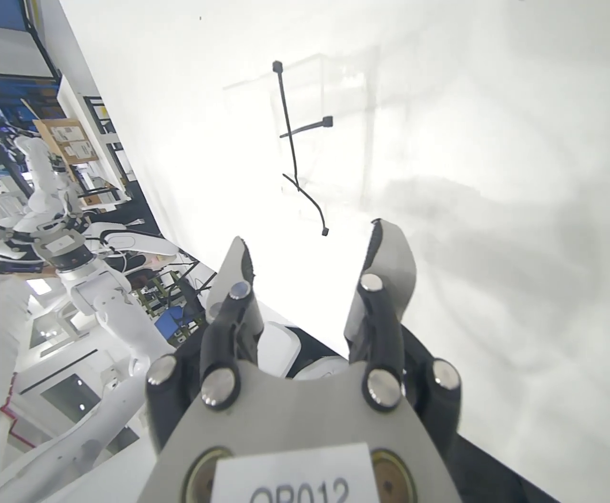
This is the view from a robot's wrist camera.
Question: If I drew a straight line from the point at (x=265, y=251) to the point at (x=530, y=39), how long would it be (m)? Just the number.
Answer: 0.267

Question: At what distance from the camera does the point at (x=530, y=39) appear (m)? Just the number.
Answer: 0.085

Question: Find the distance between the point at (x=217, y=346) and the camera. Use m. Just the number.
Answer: 0.068

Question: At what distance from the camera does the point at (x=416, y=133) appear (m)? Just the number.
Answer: 0.123

